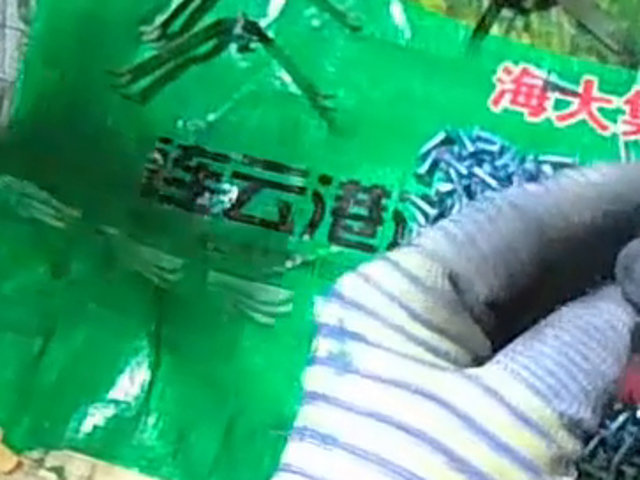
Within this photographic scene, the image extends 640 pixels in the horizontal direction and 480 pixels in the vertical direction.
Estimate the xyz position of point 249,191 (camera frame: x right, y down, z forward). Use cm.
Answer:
(-2.5, -1.7, 38.4)

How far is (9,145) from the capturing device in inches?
14.47

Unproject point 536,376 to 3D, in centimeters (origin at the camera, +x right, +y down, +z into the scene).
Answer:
(4.8, 3.1, 23.9)

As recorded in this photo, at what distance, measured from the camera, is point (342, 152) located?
0.39 m

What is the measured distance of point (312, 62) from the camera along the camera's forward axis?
15.66 inches

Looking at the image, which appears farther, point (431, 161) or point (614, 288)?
point (431, 161)

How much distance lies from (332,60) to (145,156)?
76 millimetres

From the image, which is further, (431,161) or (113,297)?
(431,161)

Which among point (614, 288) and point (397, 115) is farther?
point (397, 115)

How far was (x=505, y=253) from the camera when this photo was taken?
243mm

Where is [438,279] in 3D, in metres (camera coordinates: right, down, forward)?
(0.026, 0.009, 0.239)

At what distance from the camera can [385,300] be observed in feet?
0.80

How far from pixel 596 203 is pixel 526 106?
143mm

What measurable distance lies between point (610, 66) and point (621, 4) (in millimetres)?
29

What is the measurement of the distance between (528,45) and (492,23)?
1.6 cm

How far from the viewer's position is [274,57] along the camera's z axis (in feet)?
1.31

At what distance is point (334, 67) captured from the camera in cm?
39.7

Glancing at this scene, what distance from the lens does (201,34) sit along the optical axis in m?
0.41

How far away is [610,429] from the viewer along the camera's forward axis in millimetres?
340

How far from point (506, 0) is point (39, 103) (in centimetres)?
17.4

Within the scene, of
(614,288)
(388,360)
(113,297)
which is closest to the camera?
(388,360)

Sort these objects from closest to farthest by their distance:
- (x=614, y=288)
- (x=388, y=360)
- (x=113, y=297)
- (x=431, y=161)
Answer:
(x=388, y=360) < (x=614, y=288) < (x=113, y=297) < (x=431, y=161)

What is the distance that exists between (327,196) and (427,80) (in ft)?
0.19
